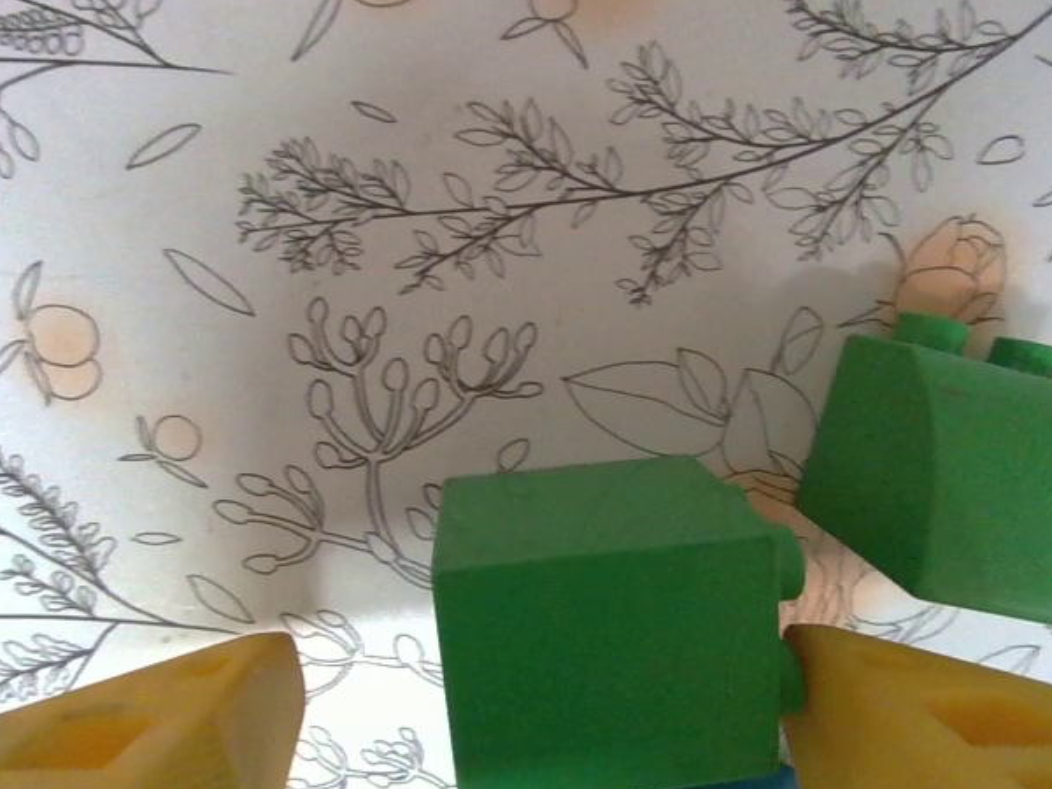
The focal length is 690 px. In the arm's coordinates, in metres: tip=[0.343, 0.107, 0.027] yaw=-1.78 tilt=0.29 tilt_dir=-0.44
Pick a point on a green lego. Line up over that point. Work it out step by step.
Green lego: pixel (619, 665)
Spot straight below the gripper: (541, 663)
Offset right in the image ≈ 0.008 m
Offset up in the image ≈ 0.008 m
Image right, in the arm's axes = (cos(yaw), sin(yaw)) = (cos(-1.78), sin(-1.78)) = (-0.208, -0.978)
Image up, in the arm's axes = (-sin(yaw), cos(yaw)) = (0.978, -0.208)
Move = offset right * image right + offset up * image up = 0.008 * (-0.208, -0.978) + 0.008 * (0.978, -0.208) = (0.006, -0.009) m
New position = tip + move = (0.343, 0.107) + (0.006, -0.009) = (0.349, 0.098) m
Length of the move = sqrt(0.006^2 + (-0.009)^2) = 0.011 m
Lined up to begin with (within 0.02 m)? 0.011 < 0.02, so yes
